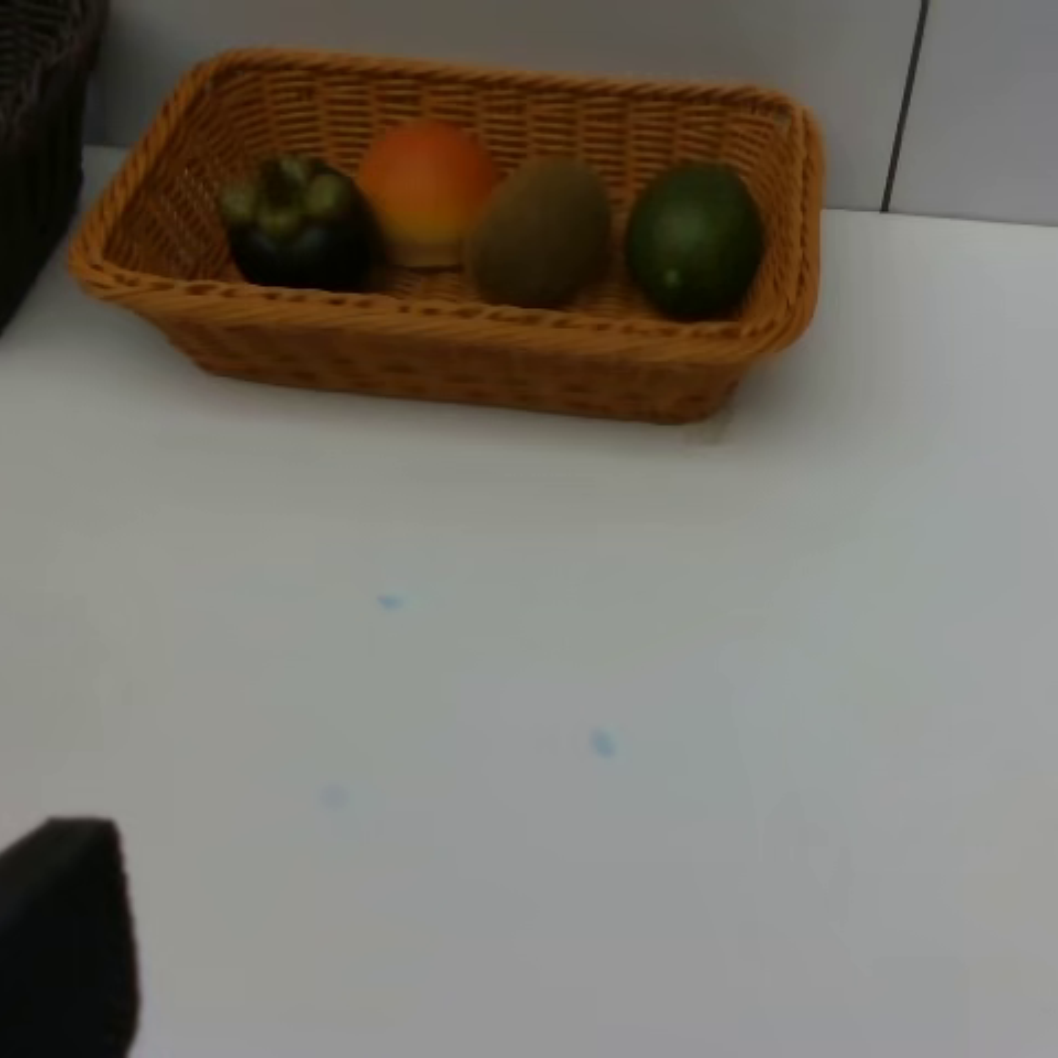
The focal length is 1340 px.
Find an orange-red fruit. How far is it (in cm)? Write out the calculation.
Pixel: (428, 177)
Endpoints: (390, 256), (452, 124)
Apparent size = sqrt((452 - 390)^2 + (256 - 124)^2) = 146 px
Actual size: about 6.7 cm
Distance = focal length * actual size / apparent size = 1340 * 6.7 / 146 = 61.5 cm
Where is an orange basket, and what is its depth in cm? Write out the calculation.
Pixel: (424, 340)
Endpoints: (94, 206), (815, 263)
Apparent size = sqrt((815 - 94)^2 + (263 - 206)^2) = 723 px
Actual size: about 29.5 cm
Distance = focal length * actual size / apparent size = 1340 * 29.5 / 723 = 54.7 cm
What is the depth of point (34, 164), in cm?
58.8
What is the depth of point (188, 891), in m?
0.42
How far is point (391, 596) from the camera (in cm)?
50.6
